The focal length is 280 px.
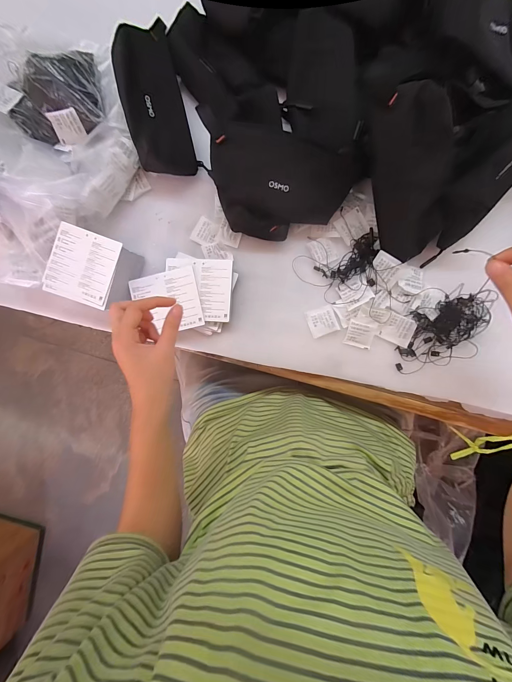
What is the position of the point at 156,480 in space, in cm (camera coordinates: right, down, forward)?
(-11.8, 16.6, 33.6)

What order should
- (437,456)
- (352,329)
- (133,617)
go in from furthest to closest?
(437,456) > (352,329) > (133,617)

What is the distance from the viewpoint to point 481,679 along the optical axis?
156mm

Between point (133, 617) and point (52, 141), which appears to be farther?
point (52, 141)

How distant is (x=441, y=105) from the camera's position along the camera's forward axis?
0.287 m

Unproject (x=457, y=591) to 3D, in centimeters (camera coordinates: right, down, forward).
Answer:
(14.6, 18.2, 20.4)

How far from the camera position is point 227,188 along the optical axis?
364 millimetres

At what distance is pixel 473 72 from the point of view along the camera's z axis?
301mm

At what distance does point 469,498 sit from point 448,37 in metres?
0.723

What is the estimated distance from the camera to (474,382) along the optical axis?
1.217ft

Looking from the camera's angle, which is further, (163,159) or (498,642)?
(163,159)

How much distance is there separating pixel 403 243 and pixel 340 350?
6.41 inches

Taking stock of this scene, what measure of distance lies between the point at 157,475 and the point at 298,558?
0.193 meters

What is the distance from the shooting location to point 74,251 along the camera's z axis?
391 millimetres

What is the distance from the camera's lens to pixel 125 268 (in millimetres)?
404

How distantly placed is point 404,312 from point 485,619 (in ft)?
1.014

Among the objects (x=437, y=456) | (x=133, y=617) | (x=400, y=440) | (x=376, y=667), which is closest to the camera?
(x=376, y=667)

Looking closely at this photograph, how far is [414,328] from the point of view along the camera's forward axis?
1.270 ft

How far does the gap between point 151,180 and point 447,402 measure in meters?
0.558

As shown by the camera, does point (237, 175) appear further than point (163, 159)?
No

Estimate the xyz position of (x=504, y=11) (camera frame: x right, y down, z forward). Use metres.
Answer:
(0.284, -0.376, 0.311)

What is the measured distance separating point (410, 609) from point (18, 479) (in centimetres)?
167.5

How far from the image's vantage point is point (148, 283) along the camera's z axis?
0.417 meters
